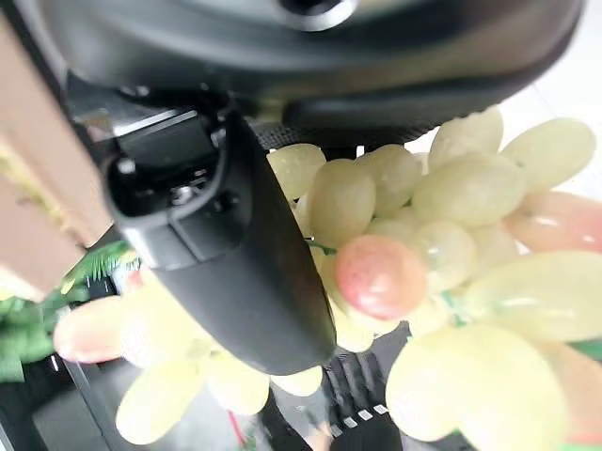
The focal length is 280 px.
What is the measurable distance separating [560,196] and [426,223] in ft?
0.154

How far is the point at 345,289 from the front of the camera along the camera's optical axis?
0.301 ft

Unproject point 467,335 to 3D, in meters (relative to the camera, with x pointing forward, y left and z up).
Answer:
(0.084, -0.050, -0.030)

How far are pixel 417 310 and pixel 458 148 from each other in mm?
60

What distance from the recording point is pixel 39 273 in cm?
23.5

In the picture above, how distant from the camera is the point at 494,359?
0.082 m

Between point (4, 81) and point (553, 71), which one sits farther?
point (553, 71)

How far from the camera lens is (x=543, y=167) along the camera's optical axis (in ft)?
0.325

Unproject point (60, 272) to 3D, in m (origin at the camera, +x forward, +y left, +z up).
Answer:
(0.254, 0.213, -0.035)

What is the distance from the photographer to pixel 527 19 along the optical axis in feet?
0.134

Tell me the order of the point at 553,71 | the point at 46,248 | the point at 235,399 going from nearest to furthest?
the point at 235,399 → the point at 46,248 → the point at 553,71

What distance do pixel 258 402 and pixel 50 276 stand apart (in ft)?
0.787

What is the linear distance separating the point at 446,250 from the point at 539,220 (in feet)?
0.117

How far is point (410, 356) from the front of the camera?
87mm

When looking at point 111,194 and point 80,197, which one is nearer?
point 111,194

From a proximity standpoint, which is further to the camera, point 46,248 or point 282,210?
point 46,248

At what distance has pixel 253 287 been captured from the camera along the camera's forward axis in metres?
0.066

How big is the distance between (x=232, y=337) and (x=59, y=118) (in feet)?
0.821

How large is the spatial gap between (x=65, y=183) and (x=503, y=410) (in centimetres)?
31.3

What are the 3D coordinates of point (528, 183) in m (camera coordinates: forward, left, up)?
(0.101, -0.082, 0.018)

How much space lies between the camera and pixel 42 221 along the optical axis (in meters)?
0.227

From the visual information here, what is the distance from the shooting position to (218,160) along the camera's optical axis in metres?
0.055

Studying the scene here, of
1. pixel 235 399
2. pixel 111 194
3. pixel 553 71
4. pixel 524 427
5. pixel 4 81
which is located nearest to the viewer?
pixel 111 194
